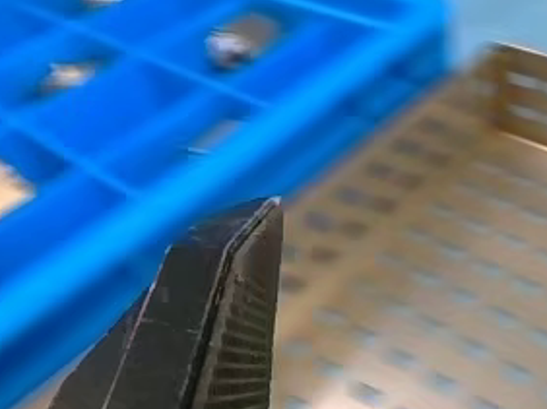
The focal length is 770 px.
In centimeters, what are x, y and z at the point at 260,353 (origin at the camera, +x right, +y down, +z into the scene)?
(-0.1, 1.6, 8.4)

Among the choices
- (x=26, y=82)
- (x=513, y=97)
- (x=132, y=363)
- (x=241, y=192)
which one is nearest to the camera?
(x=132, y=363)

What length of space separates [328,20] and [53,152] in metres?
0.116

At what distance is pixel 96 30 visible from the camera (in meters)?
0.358

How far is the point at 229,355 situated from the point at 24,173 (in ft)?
0.772

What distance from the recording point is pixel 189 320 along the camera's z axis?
0.235 feet

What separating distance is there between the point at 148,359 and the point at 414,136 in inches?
7.79

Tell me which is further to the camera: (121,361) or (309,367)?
(309,367)

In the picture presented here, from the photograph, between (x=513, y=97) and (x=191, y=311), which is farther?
(x=513, y=97)

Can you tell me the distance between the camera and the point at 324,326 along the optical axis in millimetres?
236

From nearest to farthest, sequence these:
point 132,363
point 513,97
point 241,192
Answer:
point 132,363 → point 241,192 → point 513,97

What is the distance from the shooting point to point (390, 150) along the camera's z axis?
0.248 metres

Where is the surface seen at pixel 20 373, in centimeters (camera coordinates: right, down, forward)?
(-5.8, 3.9, 19.0)

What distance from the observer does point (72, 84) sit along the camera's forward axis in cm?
34.0

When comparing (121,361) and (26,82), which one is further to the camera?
(26,82)

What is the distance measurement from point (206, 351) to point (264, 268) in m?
0.019

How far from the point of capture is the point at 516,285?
231 millimetres

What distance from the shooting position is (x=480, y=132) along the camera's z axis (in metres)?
0.280

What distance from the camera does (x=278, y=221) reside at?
93mm

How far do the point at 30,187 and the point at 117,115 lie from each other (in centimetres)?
4.8

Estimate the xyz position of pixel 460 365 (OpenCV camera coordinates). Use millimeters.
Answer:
(53, 45, 215)

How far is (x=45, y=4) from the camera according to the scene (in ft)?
1.275

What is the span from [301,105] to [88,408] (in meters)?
0.168
